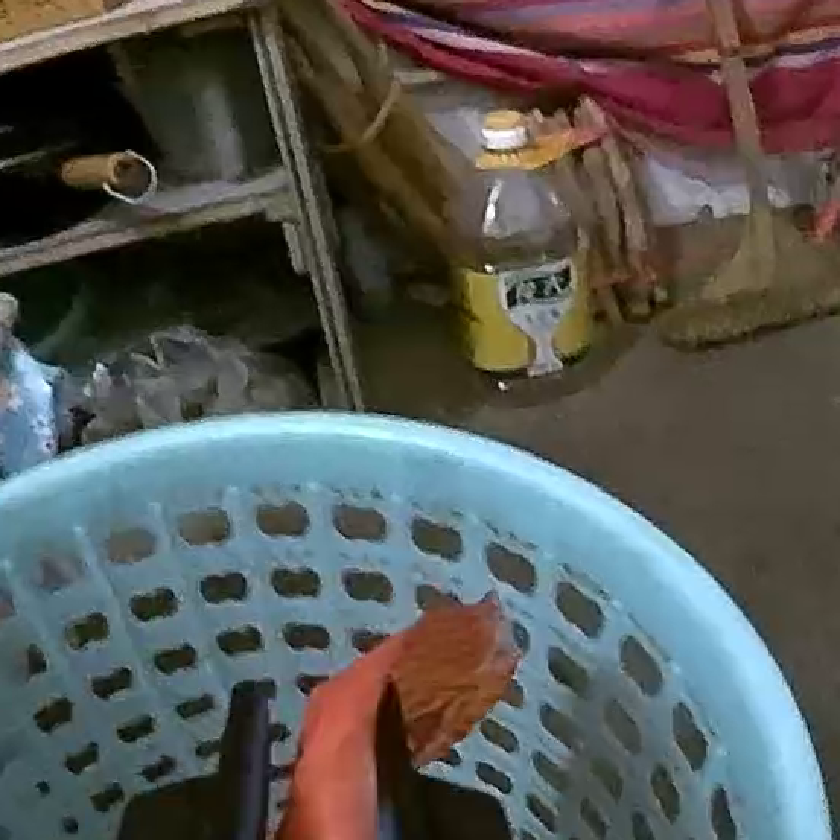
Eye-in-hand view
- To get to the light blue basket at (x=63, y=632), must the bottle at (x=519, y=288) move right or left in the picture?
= left
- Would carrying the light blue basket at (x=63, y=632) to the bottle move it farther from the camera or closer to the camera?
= farther
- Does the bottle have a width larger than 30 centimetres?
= no
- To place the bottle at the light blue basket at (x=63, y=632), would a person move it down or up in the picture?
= down
